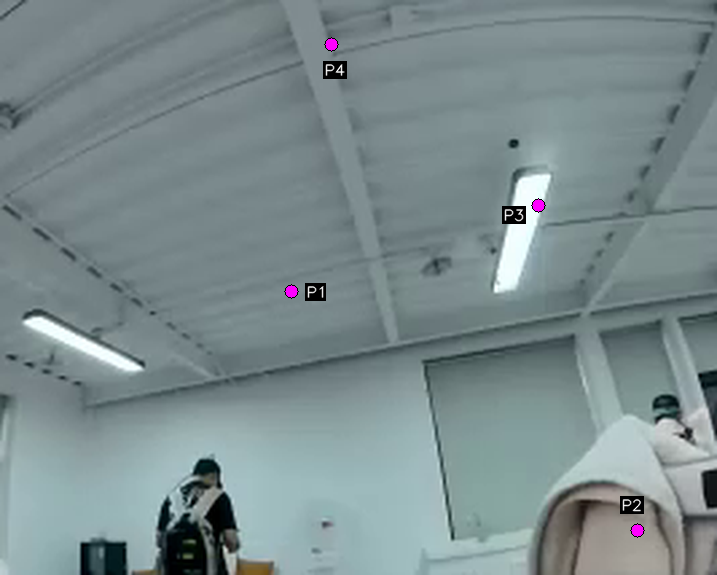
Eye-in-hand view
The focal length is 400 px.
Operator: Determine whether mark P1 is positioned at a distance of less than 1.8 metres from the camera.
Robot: No
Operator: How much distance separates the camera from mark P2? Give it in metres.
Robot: Around 0.16 metres
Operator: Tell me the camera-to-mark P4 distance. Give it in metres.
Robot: Around 1.72 metres
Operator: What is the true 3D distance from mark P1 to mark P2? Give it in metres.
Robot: Around 3.34 metres
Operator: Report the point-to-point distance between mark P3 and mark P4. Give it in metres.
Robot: Around 1.35 metres
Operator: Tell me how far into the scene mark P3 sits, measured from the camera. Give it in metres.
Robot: Around 2.24 metres
